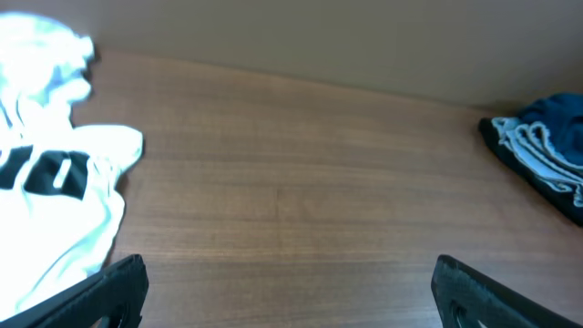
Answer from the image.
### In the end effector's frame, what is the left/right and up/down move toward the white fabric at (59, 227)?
Move the gripper 21.3 centimeters to the left and 9.8 centimeters down.

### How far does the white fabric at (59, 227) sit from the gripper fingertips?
Close to 27.5 centimeters.

